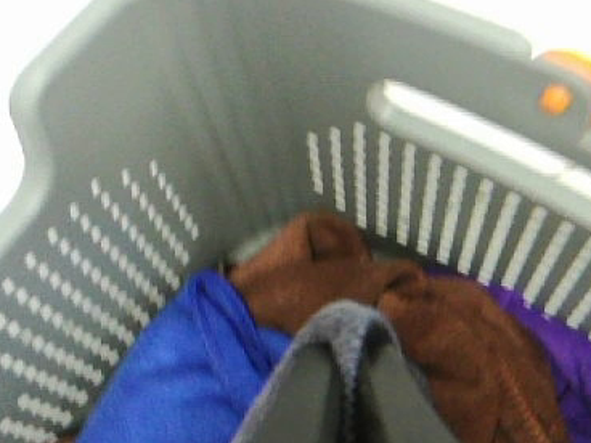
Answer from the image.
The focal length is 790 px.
Input: Checking: how far is point (484, 405) from point (185, 77) in metres? Digits only.
Output: 0.160
Input: Checking: how far is point (471, 195) from point (321, 217) in metres? Digits only.
Output: 0.090
Input: Checking: how far is point (580, 77) from point (270, 154) in metres? Digits only.
Output: 0.149
